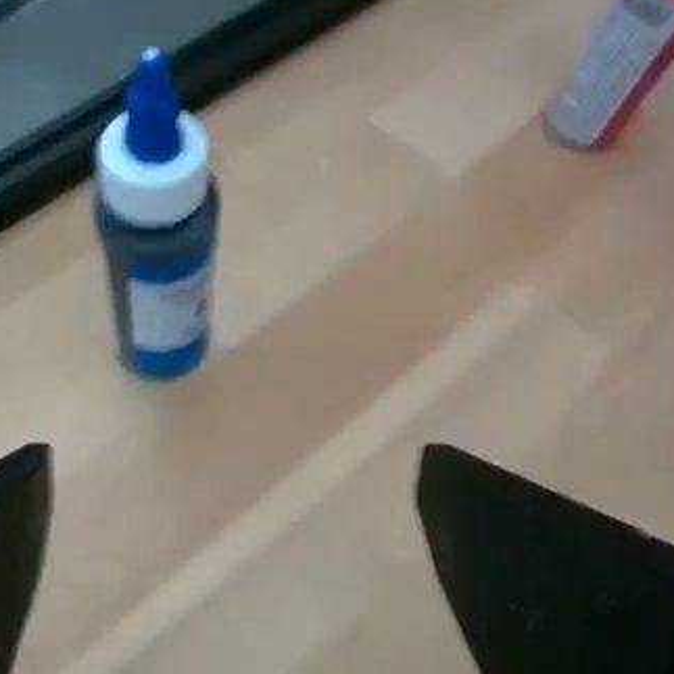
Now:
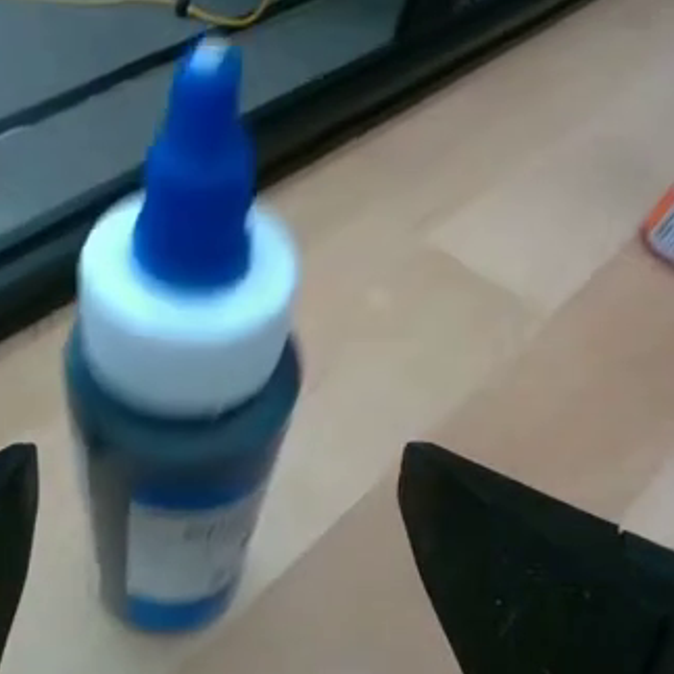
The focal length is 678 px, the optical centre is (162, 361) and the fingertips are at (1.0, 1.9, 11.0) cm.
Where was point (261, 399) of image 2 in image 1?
[197, 214]
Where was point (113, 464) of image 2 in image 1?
[118, 259]
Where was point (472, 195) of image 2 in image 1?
[414, 80]
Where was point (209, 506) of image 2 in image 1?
[175, 278]
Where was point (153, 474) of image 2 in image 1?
[140, 262]
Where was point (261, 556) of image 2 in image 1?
[221, 329]
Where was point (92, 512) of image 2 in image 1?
[109, 295]
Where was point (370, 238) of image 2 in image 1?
[326, 115]
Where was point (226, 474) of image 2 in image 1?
[182, 258]
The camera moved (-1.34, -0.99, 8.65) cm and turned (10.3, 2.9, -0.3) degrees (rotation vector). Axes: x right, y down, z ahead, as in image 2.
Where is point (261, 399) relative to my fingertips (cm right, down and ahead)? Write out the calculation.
Same point in image 1: (197, 214)
Lens distortion: small
With the camera's turn undone = (197, 214) rotated by (-10.3, -2.9, 0.3) degrees = (163, 338)
Parallax in x = 163 - 261 = -98 px
Pixels from centre = 163 - 162 = 1 px
Depth = (focal length × move right - pixels from centre × move ahead) / parallax = (678 × (-1.34) - 1 × 8.65) / (-98) = (-908.52 - 8.65) / (-98) = -917.17 / (-98) = 9.4 cm
Right of the camera = (x - centre x) × depth / focal length = (261 - 162) × 9.4 / 678 = 1.4 cm
Down from the camera = (y - centre y) × depth / focal length = (399 - 361) × 9.4 / 678 = 0.5 cm
Offset = (right, down, depth) - fingertips = (1.4, 0.5, 9.4) - (1.0, 1.9, 11.0) = (0.4, -1.4, -1.6) cm
Is that point where the fingertips would close? no
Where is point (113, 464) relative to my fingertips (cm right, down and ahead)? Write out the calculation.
Same point in image 1: (118, 259)
Lens distortion: small
With the camera's turn undone = (118, 259) rotated by (-10.3, -2.9, 0.3) degrees = (84, 381)
Parallax in y = 381 - 464 = -83 px
Pixels from centre = 381 - 361 = 20 px
Depth = (focal length × move down - pixels from centre × move ahead) / parallax = (678 × (-0.99) - 20 × 8.65) / (-83) = (-671.22 - 173) / (-83) = -844.22 / (-83) = 10.2 cm
Right of the camera = (x - centre x) × depth / focal length = (113 - 162) × 10.2 / 678 = -0.7 cm
Down from the camera = (y - centre y) × depth / focal length = (464 - 361) × 10.2 / 678 = 1.5 cm
Offset = (right, down, depth) - fingertips = (-0.7, 1.5, 10.2) - (1.0, 1.9, 11.0) = (-1.7, -0.4, -0.8) cm
Is that point where the fingertips would close? yes
